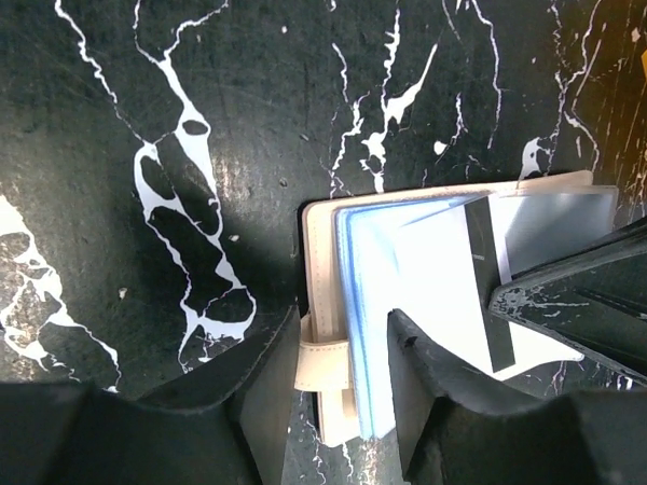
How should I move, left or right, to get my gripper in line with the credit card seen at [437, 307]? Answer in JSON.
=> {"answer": "right"}
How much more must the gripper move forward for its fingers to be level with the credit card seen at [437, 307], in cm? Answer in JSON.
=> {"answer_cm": 2}
